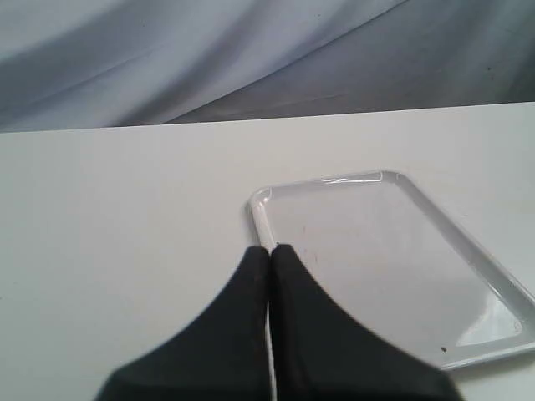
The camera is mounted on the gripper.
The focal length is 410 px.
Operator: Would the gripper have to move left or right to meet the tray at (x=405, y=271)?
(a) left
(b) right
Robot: b
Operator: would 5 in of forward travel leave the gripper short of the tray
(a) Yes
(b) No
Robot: a
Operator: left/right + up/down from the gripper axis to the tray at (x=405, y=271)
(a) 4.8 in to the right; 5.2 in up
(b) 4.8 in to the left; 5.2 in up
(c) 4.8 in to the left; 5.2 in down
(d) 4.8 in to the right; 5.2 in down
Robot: d
